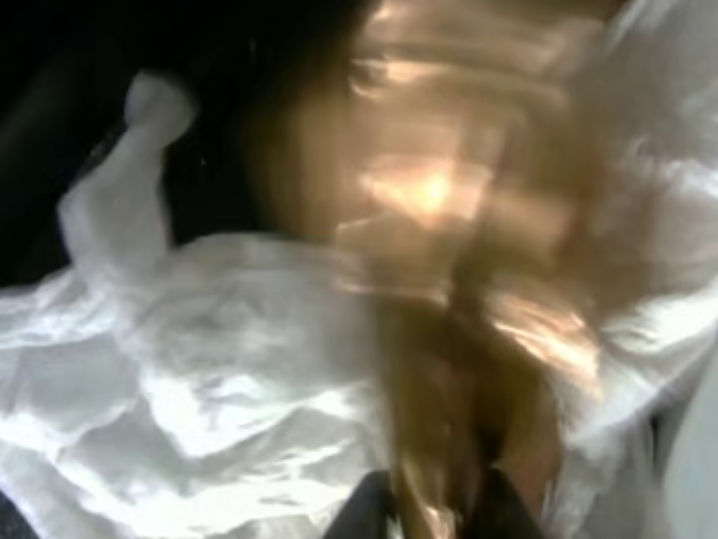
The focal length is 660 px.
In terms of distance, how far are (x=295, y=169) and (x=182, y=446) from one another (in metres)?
0.047

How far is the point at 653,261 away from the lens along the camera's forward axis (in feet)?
0.277

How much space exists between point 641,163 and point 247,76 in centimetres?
6.0

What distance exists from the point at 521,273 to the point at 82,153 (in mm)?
69

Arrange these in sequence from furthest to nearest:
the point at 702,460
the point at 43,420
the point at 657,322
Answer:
the point at 702,460
the point at 43,420
the point at 657,322

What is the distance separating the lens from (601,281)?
87 mm

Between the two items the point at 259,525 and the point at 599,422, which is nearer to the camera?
the point at 599,422

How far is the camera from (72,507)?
0.362ft

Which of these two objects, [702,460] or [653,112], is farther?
[702,460]

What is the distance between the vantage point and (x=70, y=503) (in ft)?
0.362

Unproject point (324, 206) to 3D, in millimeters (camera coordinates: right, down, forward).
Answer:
(-5, -10, 104)

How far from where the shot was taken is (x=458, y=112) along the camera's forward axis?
0.098 meters

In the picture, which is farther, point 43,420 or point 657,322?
point 43,420

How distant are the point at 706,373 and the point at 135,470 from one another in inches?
4.18

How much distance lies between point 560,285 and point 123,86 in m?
0.070

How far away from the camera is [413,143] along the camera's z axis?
0.099m

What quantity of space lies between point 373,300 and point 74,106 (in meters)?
0.052

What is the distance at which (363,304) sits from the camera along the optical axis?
0.101m

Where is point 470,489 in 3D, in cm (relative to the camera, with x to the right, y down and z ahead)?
(1.5, 3.0, 8.8)

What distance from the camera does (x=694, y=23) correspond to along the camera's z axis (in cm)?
8.4

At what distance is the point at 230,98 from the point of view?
0.105 m

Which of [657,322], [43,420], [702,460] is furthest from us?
[702,460]

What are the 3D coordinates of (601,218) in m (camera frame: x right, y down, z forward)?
(0.034, -0.007, 0.089)
